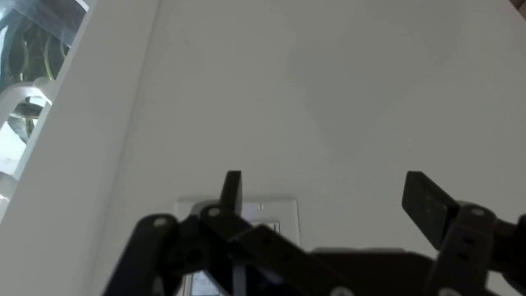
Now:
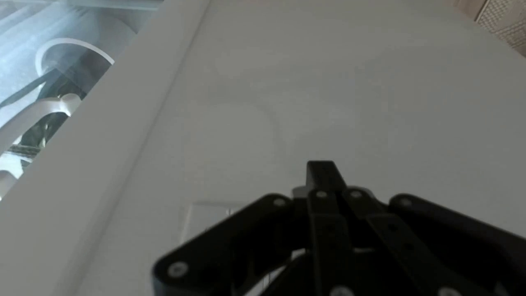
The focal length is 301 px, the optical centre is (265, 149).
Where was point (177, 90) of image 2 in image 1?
[150, 70]
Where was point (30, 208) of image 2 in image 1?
[35, 216]
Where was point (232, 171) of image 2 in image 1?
[211, 162]
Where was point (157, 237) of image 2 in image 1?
hidden
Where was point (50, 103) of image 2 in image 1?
[23, 89]
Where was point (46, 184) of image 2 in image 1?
[43, 191]
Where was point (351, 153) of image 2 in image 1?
[321, 133]
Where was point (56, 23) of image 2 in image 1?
out of view
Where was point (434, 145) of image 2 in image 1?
[399, 119]
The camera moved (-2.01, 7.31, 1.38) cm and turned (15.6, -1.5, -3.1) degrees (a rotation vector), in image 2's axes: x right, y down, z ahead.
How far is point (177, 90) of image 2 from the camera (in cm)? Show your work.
Same point in image 1: (150, 70)
Lens distortion: small
Corrected for the turn = (150, 70) rotated by (-15.6, 1.5, 3.1) degrees = (165, 148)
Parallax in y = 148 - 90 = 58 px
Pixels from centre = 148 - 149 = -1 px
Depth = (focal length × move down - pixels from centre × move ahead) / parallax = (301 × 7.31 - (-1) × 1.38) / 58 = (2200.31 - (-1.38)) / 58 = 2201.69 / 58 = 38.0 cm
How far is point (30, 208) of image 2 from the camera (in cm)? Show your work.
Same point in image 1: (35, 216)
Lens distortion: small
Corrected for the turn = (35, 216) rotated by (-15.6, 1.5, 3.1) degrees = (20, 293)
Parallax in y = 293 - 208 = 85 px
Pixels from centre = 293 - 149 = 144 px
Depth = (focal length × move down - pixels from centre × move ahead) / parallax = (301 × 7.31 - 144 × 1.38) / 85 = (2200.31 - 198.72) / 85 = 2001.59 / 85 = 23.5 cm
